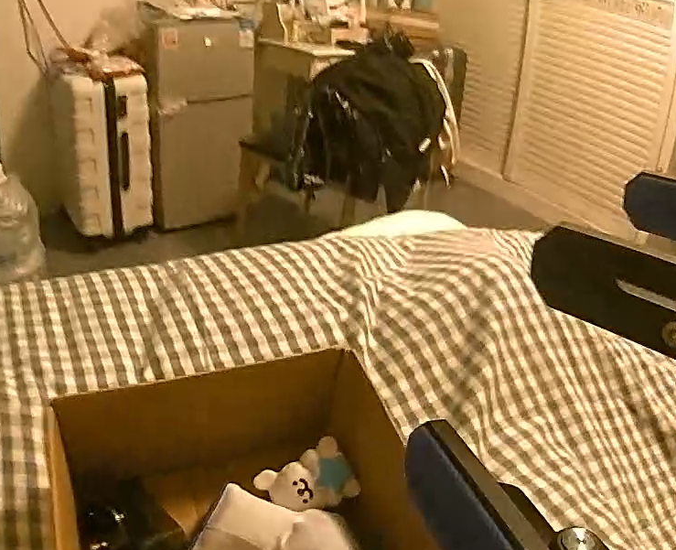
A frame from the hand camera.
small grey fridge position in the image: (197, 118)
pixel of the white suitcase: (105, 152)
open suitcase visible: Nope
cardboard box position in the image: (349, 379)
